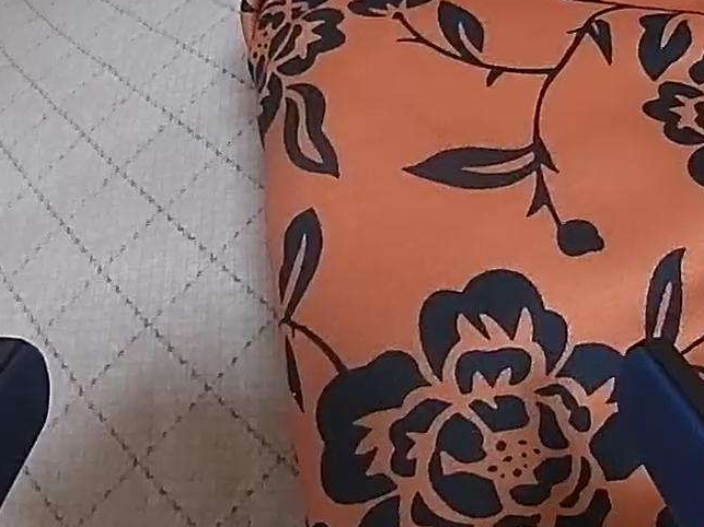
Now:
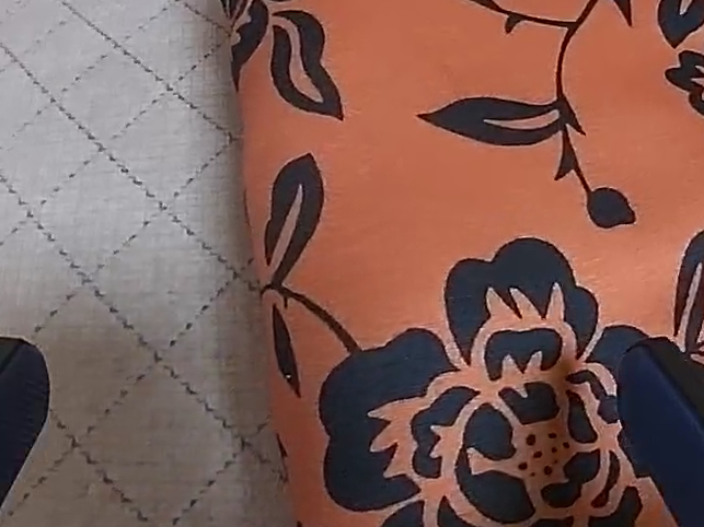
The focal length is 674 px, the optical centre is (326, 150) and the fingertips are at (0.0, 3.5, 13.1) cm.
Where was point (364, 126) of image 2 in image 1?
[356, 181]
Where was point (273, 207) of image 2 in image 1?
[284, 254]
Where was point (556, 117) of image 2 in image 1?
[531, 159]
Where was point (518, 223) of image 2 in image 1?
[489, 257]
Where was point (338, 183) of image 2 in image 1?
[334, 231]
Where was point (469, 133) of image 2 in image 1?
[448, 181]
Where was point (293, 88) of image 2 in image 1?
[300, 152]
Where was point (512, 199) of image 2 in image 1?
[486, 236]
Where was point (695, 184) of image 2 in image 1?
[665, 208]
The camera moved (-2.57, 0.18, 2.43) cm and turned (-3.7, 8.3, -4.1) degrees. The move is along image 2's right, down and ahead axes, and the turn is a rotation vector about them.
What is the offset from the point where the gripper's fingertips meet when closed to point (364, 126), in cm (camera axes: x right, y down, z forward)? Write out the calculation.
Same point in image 1: (356, 181)
Lens distortion: small
Without the rotation = (356, 181) rotated by (3.7, -8.3, 4.1) degrees = (257, 136)
Disparity in x = 257 - 364 = -107 px
Pixels from centre = 257 - 326 = -69 px
Depth = (focal length × move right - pixels from centre × move ahead) / disparity = (674 × (-2.57) - (-69) × 2.43) / (-107) = (-1732.18 - (-167.67)) / (-107) = -1564.51 / (-107) = 14.6 cm
Right of the camera = (x - centre x) × depth / focal length = (364 - 326) × 14.6 / 674 = 0.8 cm
Down from the camera = (y - centre y) × depth / focal length = (126 - 150) × 14.6 / 674 = -0.5 cm
From the fingertips = (right, down, depth) - fingertips = (0.8, -0.5, 14.6) - (0.0, 3.5, 13.1) = (0.8, -4.0, 1.5) cm
Between the fingers? no
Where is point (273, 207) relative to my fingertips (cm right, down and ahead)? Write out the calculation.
Same point in image 1: (284, 254)
Lens distortion: small
Without the rotation = (284, 254) rotated by (3.7, -8.3, 4.1) degrees = (179, 205)
Disparity in x = 179 - 273 = -94 px
Pixels from centre = 179 - 326 = -147 px
Depth = (focal length × move right - pixels from centre × move ahead) / disparity = (674 × (-2.57) - (-147) × 2.43) / (-94) = (-1732.18 - (-357.21)) / (-94) = -1374.97 / (-94) = 14.6 cm
Right of the camera = (x - centre x) × depth / focal length = (273 - 326) × 14.6 / 674 = -1.1 cm
Down from the camera = (y - centre y) × depth / focal length = (207 - 150) × 14.6 / 674 = 1.2 cm
From the fingertips = (right, down, depth) - fingertips = (-1.1, 1.2, 14.6) - (0.0, 3.5, 13.1) = (-1.1, -2.3, 1.5) cm
Between the fingers? no
